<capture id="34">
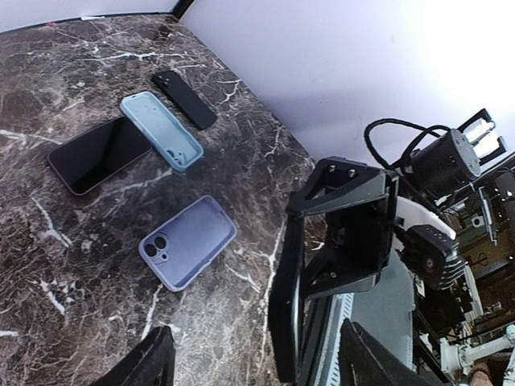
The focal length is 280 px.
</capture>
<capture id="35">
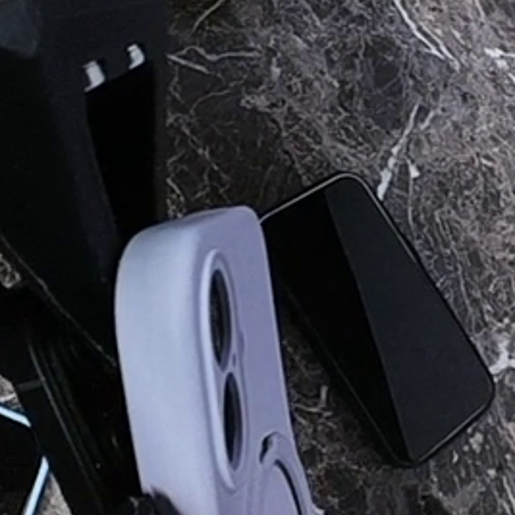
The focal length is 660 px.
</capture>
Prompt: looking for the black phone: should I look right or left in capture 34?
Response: left

